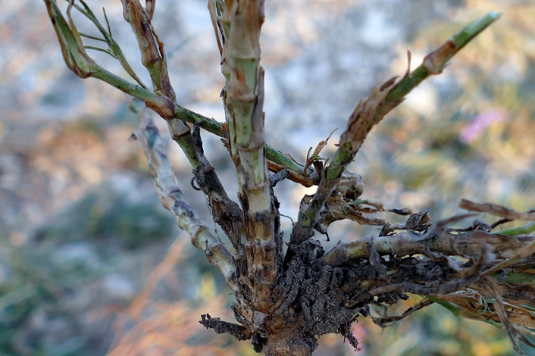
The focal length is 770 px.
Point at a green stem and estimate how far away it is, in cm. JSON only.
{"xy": [401, 92], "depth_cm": 12.6}
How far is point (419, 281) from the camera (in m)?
0.15
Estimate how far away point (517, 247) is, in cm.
14.1
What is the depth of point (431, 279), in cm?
14.9
